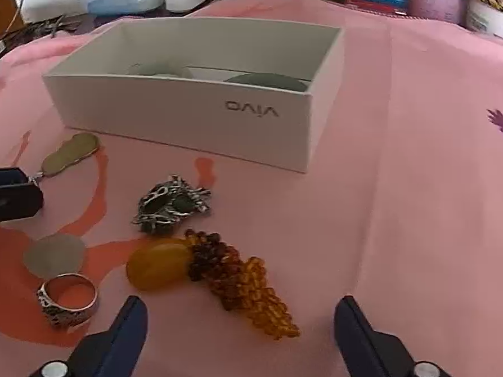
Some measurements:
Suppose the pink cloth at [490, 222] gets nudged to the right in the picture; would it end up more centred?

no

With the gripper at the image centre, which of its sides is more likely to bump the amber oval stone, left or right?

left

